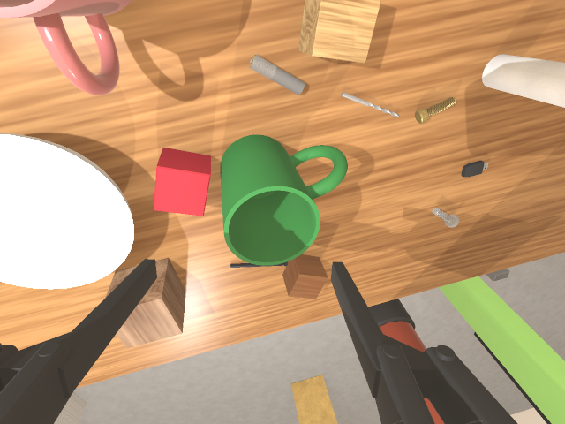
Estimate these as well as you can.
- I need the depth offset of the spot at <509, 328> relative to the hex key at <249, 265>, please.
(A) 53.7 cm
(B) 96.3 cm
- B
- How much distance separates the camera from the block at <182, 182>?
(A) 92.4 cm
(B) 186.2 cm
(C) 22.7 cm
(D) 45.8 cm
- C
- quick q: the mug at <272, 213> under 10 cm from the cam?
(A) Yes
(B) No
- B
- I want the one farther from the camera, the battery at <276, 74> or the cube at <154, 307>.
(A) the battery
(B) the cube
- B
